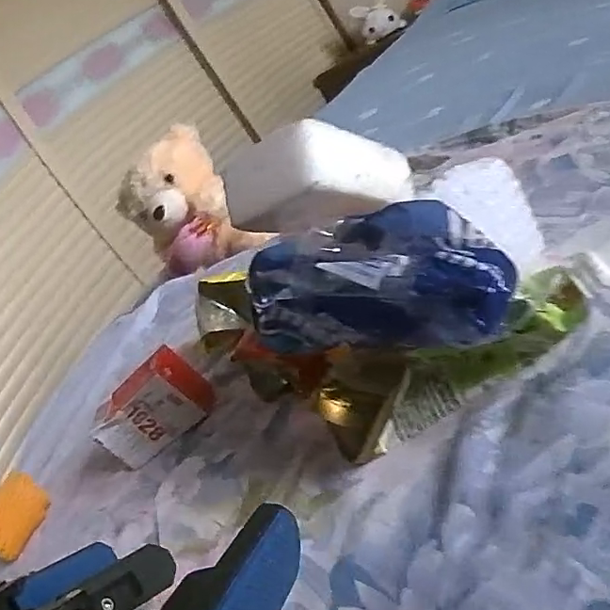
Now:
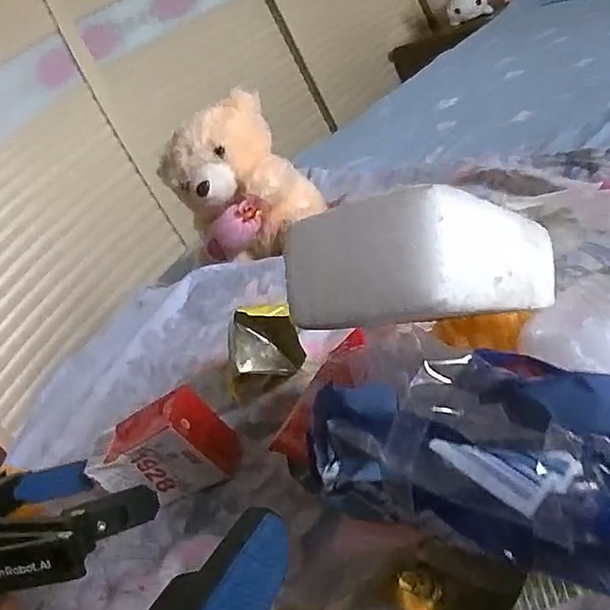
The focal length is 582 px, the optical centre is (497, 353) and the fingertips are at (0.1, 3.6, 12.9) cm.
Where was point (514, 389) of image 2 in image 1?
[365, 226]
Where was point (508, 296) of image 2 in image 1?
[369, 189]
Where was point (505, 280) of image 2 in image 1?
[364, 177]
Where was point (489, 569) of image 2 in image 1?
[377, 366]
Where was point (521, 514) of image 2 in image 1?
[371, 289]
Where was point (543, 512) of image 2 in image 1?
[384, 285]
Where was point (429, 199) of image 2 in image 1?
[302, 127]
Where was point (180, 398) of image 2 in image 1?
[162, 354]
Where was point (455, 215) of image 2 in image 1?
[320, 135]
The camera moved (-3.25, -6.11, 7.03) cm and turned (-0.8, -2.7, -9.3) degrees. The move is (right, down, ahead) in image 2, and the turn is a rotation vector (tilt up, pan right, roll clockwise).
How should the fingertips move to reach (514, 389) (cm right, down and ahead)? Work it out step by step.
In image 1: (365, 226)
Lens distortion: small
Without the rotation = (365, 226) rotated by (0.8, 2.7, 9.3) degrees = (416, 201)
Shift in y = 201 - 389 = -188 px
Pixels from centre = 201 - 353 = -152 px
Depth = (focal length × move down - pixels from centre × move ahead) / shift = (582 × (-6.11) - (-152) × 7.03) / (-188) = (-3556.02 - (-1068.56)) / (-188) = -2487.46 / (-188) = 13.2 cm
Right of the camera = (x - centre x) × depth / focal length = (514 - 497) × 13.2 / 582 = 0.4 cm
Down from the camera = (y - centre y) × depth / focal length = (389 - 353) × 13.2 / 582 = 0.8 cm
From the fingertips = (right, down, depth) - fingertips = (0.4, 0.8, 13.2) - (0.1, 3.6, 12.9) = (0.3, -2.8, 0.3) cm
Is that point where the fingertips would close? no
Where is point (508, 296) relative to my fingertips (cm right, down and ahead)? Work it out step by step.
In image 1: (369, 189)
Lens distortion: too large to triangulate
Depth ≈ 14.8 cm
Right of the camera = (x - centre x) × depth / focal length = (508 - 497) × 14.8 / 582 = 0.3 cm
Down from the camera = (y - centre y) × depth / focal length = (296 - 353) × 14.8 / 582 = -1.4 cm
From the fingertips = (right, down, depth) - fingertips = (0.3, -1.4, 14.8) - (0.1, 3.6, 12.9) = (0.2, -5.0, 1.9) cm
Is that point where the fingertips would close? no
